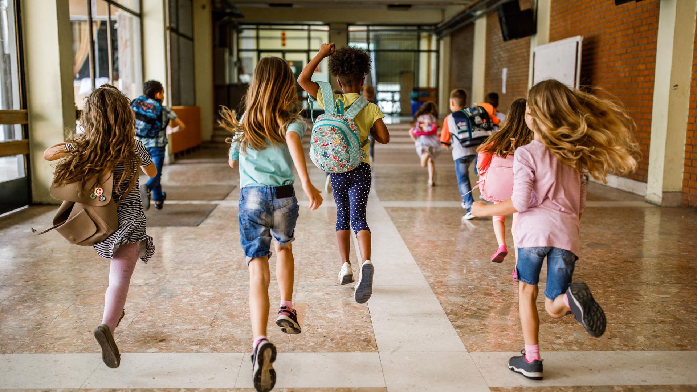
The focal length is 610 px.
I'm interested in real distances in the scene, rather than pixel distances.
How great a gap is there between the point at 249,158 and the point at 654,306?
2691 millimetres

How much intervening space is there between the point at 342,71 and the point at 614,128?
63.8 inches

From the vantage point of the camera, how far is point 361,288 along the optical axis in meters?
3.42

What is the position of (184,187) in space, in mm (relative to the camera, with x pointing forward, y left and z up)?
(9055, 2443, 127)

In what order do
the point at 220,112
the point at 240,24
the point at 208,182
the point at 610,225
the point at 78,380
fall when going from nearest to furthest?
the point at 78,380 < the point at 220,112 < the point at 610,225 < the point at 208,182 < the point at 240,24

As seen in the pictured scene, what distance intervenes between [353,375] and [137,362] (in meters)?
1.05

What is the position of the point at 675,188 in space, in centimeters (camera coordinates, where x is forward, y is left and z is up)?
(753, -404, 9)

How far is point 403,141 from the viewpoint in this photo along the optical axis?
55.3 feet

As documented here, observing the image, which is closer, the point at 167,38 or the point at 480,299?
the point at 480,299

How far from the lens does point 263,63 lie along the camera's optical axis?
2.82 m

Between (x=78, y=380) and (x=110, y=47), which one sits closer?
(x=78, y=380)

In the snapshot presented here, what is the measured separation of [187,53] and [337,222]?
13.1 m

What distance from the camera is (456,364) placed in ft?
9.53

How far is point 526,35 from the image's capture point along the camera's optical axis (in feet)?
39.9

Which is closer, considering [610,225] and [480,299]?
[480,299]

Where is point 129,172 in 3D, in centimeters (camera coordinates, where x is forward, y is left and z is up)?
(297, 107, 11)

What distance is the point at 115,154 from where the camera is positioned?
2908mm

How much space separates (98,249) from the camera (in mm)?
2967

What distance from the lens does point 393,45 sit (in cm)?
2411

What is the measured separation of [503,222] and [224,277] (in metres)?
2.16

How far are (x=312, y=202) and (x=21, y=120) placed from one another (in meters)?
5.65

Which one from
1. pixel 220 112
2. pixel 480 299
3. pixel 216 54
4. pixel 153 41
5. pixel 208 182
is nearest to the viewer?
pixel 220 112

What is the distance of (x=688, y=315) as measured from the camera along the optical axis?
3.61 m
